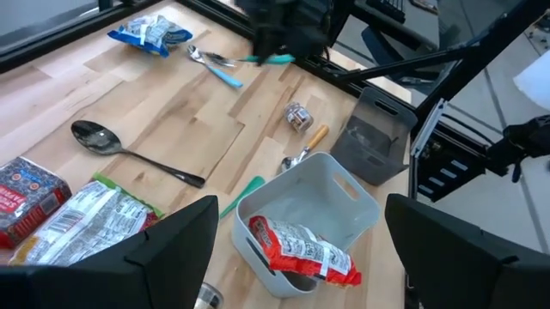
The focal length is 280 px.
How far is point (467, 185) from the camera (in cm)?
205.6
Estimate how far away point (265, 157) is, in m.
0.507
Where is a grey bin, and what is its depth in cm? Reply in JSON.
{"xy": [367, 150], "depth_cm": 50.7}
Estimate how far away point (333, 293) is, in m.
0.398
